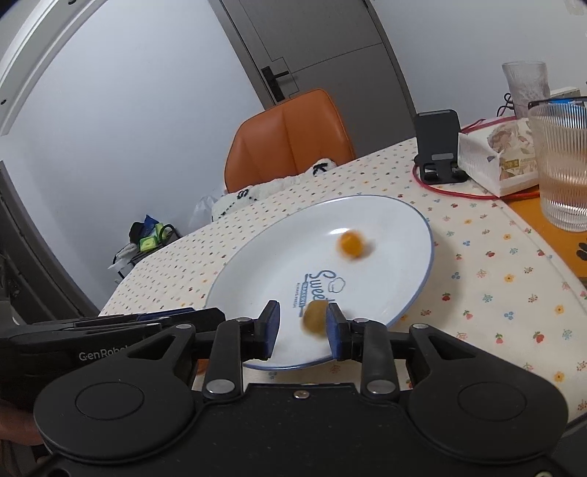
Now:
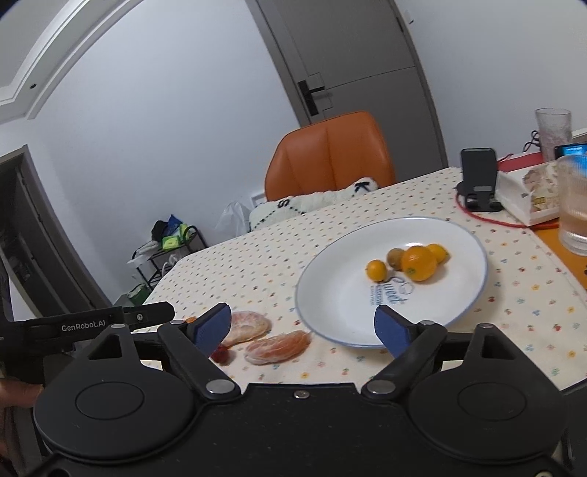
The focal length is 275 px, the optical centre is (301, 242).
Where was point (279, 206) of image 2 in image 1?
[238, 197]
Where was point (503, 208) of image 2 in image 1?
[468, 177]
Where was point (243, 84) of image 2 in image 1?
[206, 76]
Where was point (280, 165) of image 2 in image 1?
[238, 154]
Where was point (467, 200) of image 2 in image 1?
[424, 171]
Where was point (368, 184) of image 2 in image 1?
[326, 165]
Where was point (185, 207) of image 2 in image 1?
[159, 207]
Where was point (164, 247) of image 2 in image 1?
[142, 248]
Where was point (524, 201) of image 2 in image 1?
[491, 166]
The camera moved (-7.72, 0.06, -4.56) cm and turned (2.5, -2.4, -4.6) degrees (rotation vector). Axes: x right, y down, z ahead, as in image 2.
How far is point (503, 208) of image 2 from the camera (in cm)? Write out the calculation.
In image 1: (468, 177)
Lens distortion: too large to triangulate
Depth by eye ≈ 32.6 cm
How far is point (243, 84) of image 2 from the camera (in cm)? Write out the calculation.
In image 1: (206, 76)
Lens distortion: too large to triangulate
Depth by eye ≈ 152.0 cm
